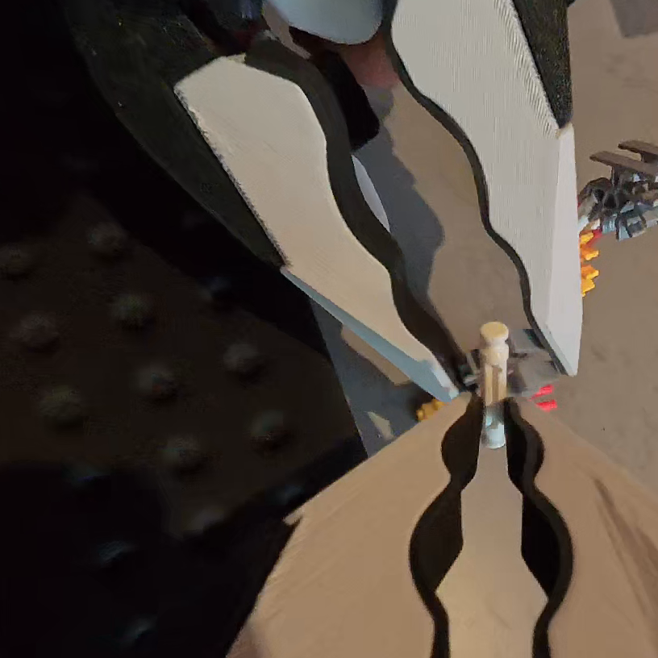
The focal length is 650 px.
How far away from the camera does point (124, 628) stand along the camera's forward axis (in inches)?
6.87

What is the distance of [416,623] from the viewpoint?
7.3 centimetres

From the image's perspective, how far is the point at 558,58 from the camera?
0.454 feet

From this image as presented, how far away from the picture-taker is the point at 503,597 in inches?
7.89

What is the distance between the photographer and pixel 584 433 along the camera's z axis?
0.227 meters
